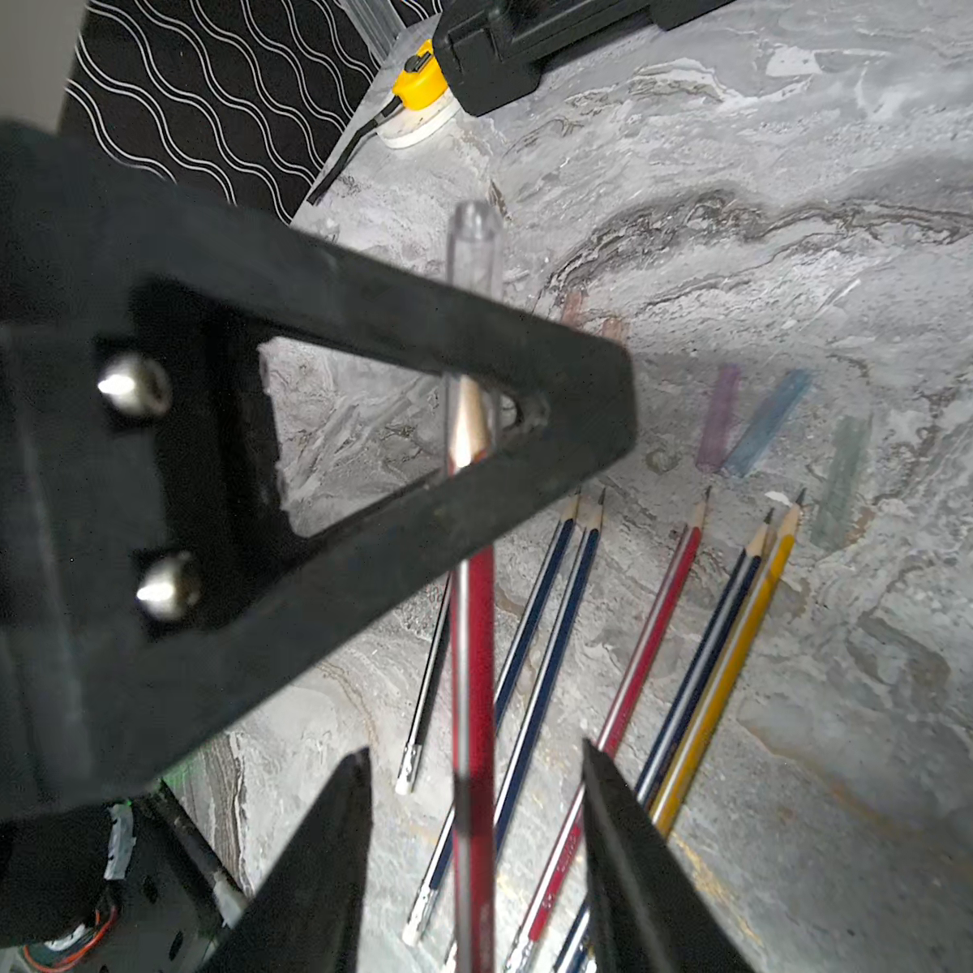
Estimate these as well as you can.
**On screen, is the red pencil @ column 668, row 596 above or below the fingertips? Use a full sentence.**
In the frame, the red pencil @ column 668, row 596 is above the fingertips.

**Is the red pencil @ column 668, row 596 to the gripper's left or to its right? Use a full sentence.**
To center on the red pencil @ column 668, row 596, the arm must translate right.

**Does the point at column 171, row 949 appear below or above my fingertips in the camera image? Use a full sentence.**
In the camera image, the point at column 171, row 949 is below the fingertips.

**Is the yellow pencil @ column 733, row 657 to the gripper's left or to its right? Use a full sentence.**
To center on the yellow pencil @ column 733, row 657, the arm must translate right.

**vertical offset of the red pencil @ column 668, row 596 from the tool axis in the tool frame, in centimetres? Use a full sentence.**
For the arm to point straight at the red pencil @ column 668, row 596, its up/down shift in the gripper's own frame is 4.8 cm down.

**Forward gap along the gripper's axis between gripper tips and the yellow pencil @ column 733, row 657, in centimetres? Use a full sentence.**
The approach depth from the fingertips to the yellow pencil @ column 733, row 657 is about 8.5 cm.

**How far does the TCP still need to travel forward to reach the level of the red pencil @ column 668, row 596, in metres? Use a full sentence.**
Moving straight along its axis, the tool tip reaches the level of the red pencil @ column 668, row 596 after 0.111 m.

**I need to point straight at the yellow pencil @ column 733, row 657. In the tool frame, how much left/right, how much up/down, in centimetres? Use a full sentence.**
To line the gripper up with the yellow pencil @ column 733, row 657 in its own frame, it should move 9.0 cm to the right and 5.3 cm down.

